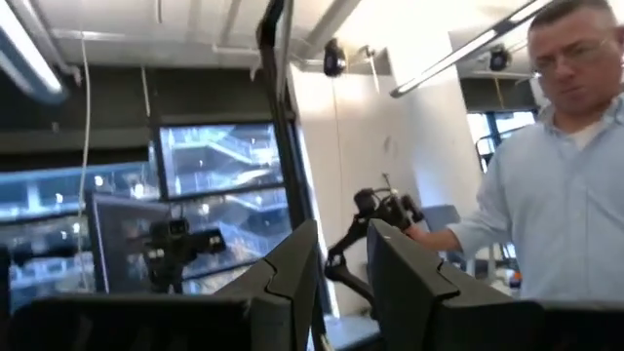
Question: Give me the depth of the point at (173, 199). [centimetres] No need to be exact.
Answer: 334 cm

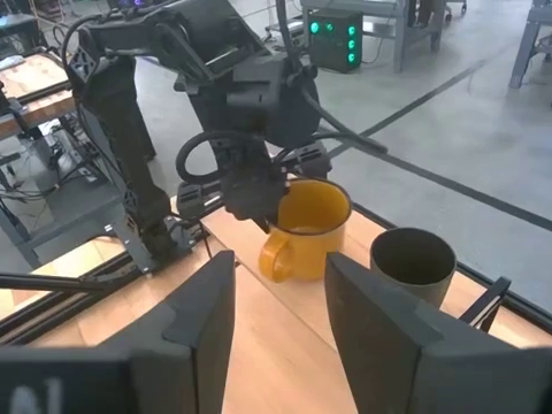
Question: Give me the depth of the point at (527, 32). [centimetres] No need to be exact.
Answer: 270 cm

